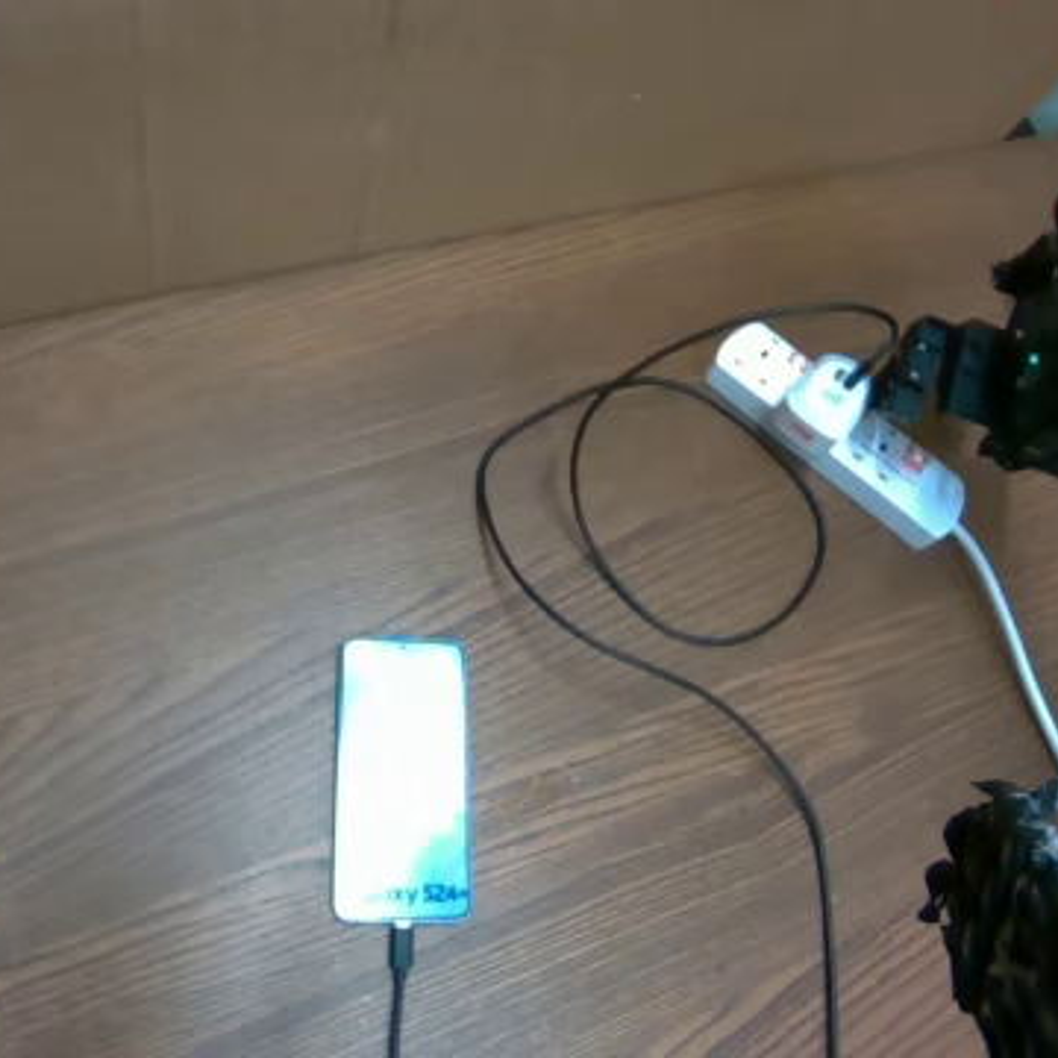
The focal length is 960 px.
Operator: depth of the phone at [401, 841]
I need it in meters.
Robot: Around 0.530 meters
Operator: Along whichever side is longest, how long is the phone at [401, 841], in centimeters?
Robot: Around 15.8 centimeters
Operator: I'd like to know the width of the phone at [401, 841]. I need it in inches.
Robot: Around 3.0 inches
